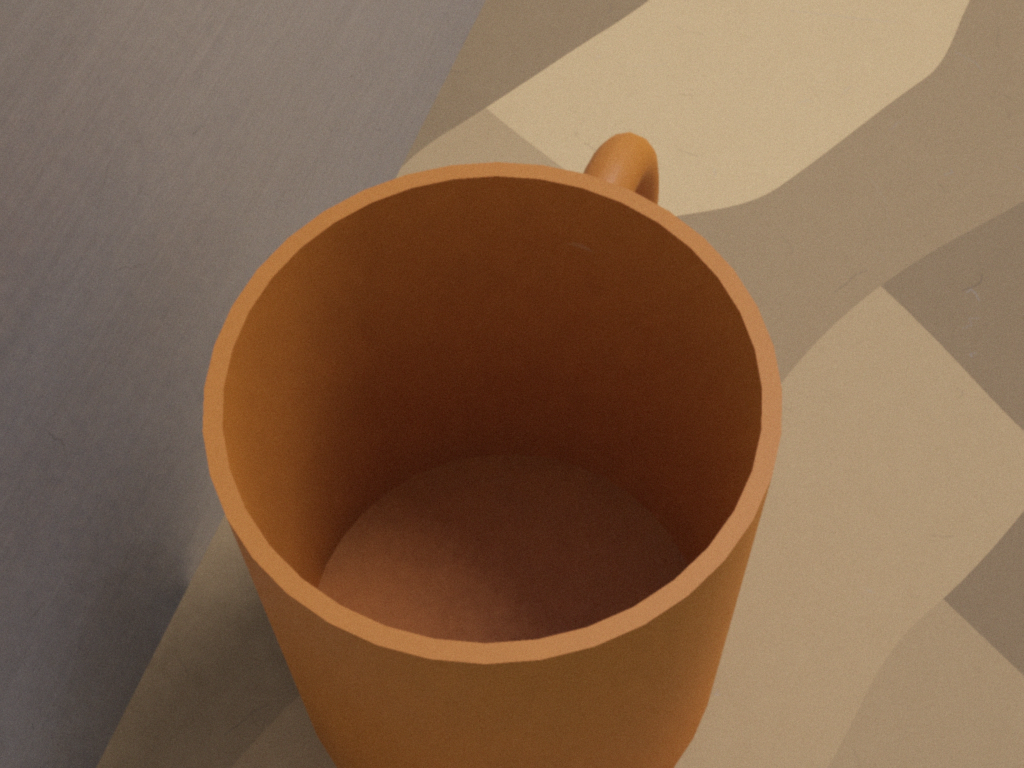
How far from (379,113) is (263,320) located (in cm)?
12.3

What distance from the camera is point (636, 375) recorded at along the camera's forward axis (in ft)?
0.946

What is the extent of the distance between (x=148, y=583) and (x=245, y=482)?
69 mm

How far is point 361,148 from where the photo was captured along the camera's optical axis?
1.149ft

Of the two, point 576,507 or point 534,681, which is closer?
point 534,681

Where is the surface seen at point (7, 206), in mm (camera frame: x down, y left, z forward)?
(-25, 72, 214)

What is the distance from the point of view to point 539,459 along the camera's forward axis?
0.335 m

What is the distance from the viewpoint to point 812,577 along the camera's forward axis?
32.3cm

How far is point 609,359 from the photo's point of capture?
0.952 feet

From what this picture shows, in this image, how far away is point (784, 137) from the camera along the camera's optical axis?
386 millimetres

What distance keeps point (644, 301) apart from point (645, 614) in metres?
0.073

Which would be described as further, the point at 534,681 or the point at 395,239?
the point at 395,239

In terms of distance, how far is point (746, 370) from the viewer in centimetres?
24.0

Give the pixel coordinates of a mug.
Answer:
(498, 464)

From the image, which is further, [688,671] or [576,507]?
[576,507]

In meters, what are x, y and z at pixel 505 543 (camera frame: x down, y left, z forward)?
(0.034, 0.001, 0.324)

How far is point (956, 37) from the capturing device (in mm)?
402

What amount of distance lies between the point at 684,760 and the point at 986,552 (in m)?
0.082
